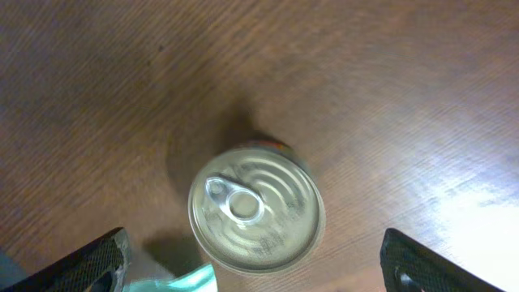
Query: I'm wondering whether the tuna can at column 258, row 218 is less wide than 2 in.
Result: no
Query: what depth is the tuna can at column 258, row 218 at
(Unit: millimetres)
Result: 148 mm
